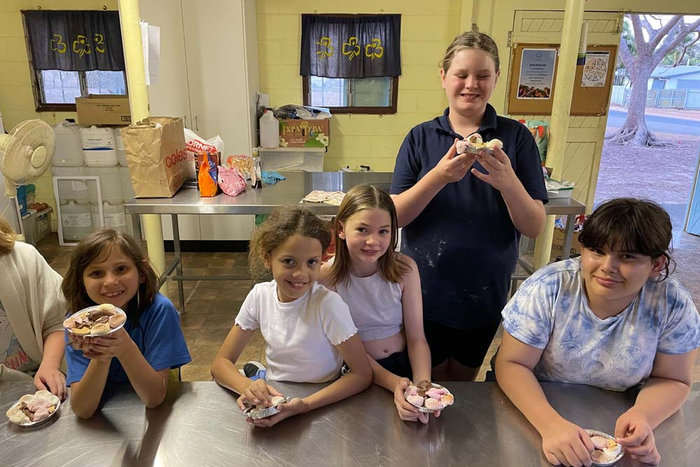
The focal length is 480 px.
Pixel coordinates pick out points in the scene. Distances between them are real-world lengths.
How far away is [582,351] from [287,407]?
28.6 inches

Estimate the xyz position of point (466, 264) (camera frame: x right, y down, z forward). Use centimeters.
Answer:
(36, 10, 149)

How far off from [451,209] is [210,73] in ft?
11.2

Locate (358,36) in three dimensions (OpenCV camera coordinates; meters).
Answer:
(0.08, -1.89, 4.62)

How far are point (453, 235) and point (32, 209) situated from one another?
4.78 metres

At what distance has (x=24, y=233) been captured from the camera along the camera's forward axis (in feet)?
14.4

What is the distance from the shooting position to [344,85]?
4863 millimetres

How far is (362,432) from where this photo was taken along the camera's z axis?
3.48ft

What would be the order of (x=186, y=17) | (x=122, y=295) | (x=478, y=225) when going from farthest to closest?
(x=186, y=17)
(x=478, y=225)
(x=122, y=295)

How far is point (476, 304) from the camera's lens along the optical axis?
1530 millimetres

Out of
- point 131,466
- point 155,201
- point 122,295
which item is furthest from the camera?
point 155,201

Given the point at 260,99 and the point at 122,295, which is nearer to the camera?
the point at 122,295

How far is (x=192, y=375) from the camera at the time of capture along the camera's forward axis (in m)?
2.68

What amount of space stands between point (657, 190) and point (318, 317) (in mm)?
8037

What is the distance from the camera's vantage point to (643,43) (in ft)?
20.8

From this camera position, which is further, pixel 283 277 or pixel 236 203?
pixel 236 203

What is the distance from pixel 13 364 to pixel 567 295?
66.6 inches

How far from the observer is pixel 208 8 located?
408 cm

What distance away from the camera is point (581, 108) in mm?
4754

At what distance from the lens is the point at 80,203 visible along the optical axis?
15.6 ft

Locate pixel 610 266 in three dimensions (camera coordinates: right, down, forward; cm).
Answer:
(58, 7, 108)

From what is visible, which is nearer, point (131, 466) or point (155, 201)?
point (131, 466)

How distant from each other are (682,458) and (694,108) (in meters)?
8.37
